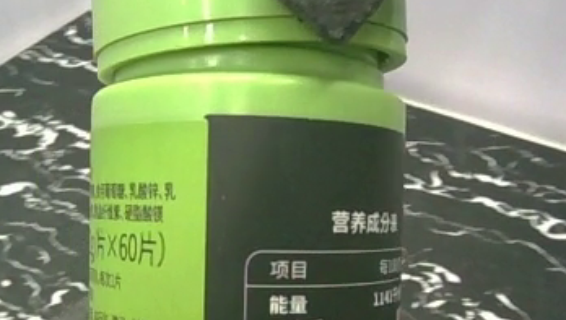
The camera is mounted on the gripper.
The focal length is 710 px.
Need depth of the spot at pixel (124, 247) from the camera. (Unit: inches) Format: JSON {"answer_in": 3.8}
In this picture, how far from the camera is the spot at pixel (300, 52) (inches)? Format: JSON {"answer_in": 3.8}
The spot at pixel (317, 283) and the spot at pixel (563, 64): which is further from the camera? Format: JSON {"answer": "spot at pixel (563, 64)"}
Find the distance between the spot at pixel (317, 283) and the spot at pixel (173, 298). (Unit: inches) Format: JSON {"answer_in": 0.8}
